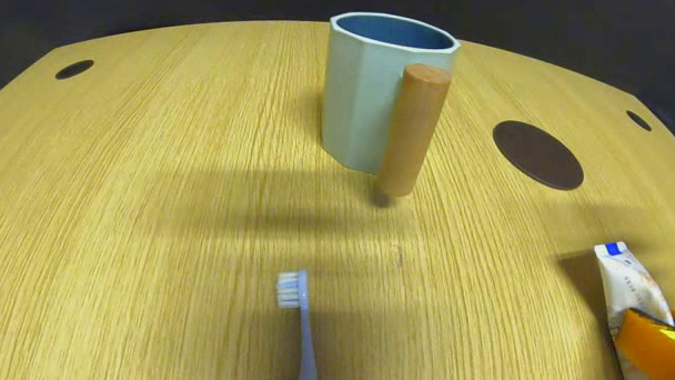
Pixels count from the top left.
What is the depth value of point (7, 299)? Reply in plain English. Around 13 centimeters.
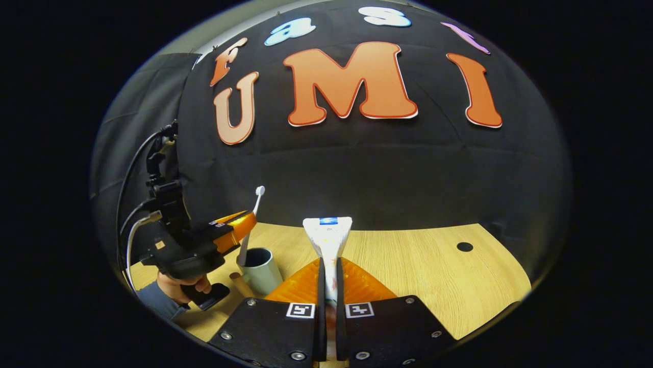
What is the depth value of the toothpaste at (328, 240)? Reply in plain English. Around 15 centimeters.
